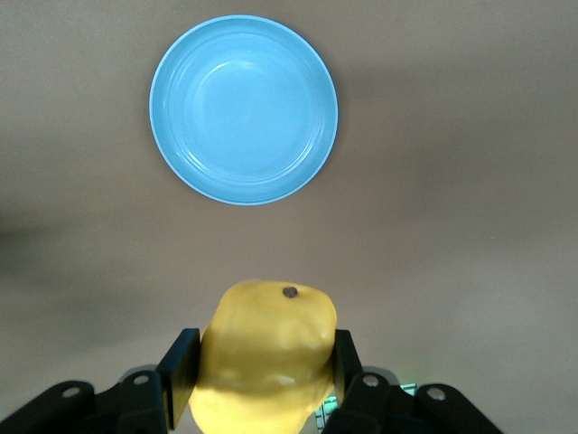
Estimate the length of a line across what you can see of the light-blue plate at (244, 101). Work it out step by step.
Physical size ≈ 19.8 cm
Edges: (150, 110), (337, 110)
Size in the image = 337 - 150 = 187 px
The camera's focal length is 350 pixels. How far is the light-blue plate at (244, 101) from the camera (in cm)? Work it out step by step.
Depth = focal length * physical size / size in the image = 350 * 19.8 / 187 = 37.1 cm
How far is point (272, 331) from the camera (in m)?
0.140
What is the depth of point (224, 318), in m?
0.149
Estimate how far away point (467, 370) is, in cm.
62.7
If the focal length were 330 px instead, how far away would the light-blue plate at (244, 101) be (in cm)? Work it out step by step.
Depth = focal length * physical size / size in the image = 330 * 19.8 / 187 = 34.9 cm
